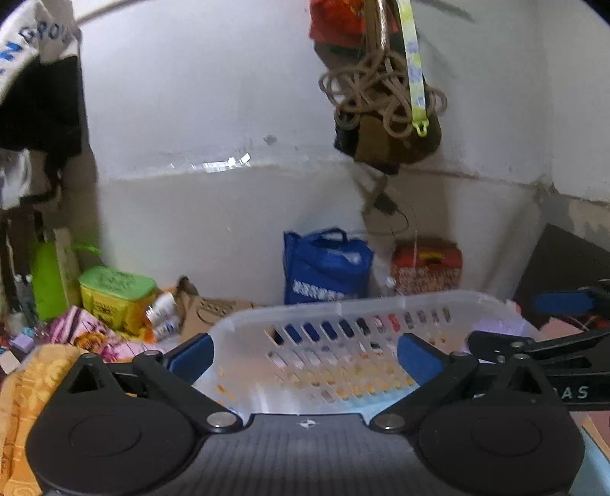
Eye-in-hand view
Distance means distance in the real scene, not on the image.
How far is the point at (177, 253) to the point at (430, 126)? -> 83.7 centimeters
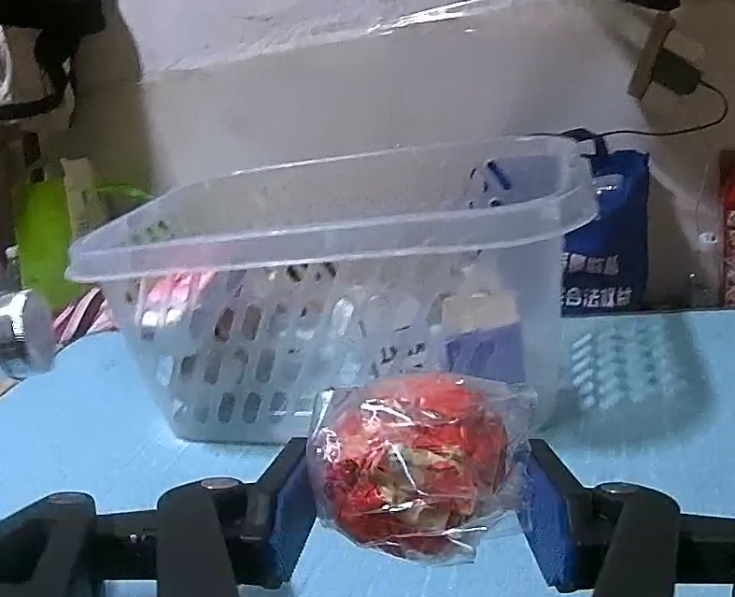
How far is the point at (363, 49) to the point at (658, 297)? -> 63.2 centimeters
